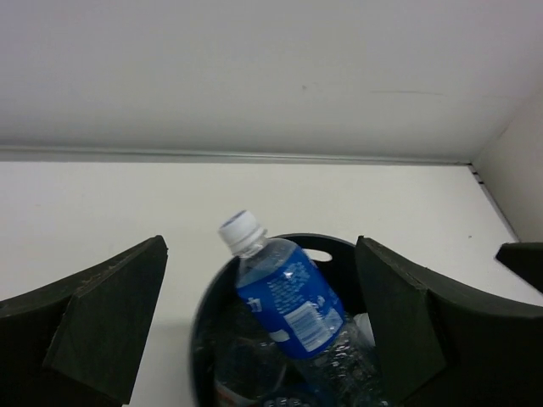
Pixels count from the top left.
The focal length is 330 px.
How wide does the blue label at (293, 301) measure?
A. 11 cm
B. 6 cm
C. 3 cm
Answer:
B
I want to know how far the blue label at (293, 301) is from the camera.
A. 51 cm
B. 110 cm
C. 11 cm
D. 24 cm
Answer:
D
